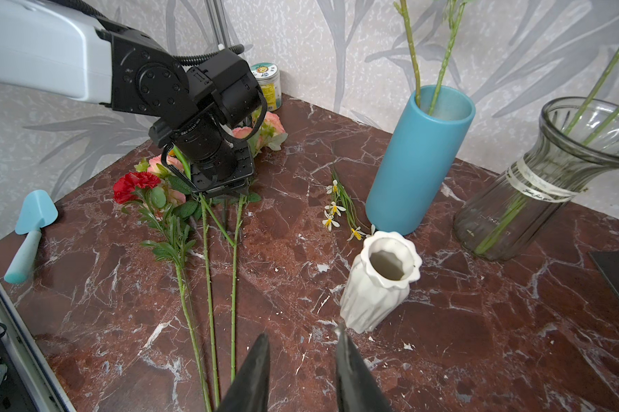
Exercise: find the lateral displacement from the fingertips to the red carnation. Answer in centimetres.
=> Left 28.4 cm.
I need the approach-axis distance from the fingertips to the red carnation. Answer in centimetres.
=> 30.9 cm.
